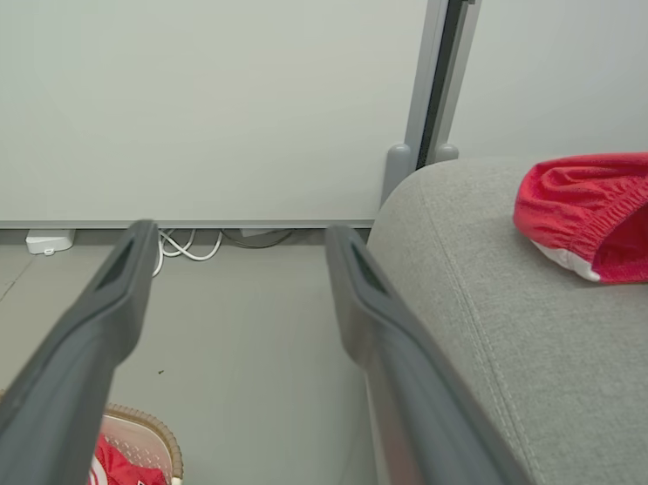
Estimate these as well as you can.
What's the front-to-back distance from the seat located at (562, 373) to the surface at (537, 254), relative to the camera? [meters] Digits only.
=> 0.077
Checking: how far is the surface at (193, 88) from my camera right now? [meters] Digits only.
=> 0.663
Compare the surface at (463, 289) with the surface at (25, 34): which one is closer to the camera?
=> surface at (463, 289)
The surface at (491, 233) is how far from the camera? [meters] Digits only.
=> 0.380
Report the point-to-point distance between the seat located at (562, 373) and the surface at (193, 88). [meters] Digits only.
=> 0.618
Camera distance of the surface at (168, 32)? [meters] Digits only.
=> 0.605
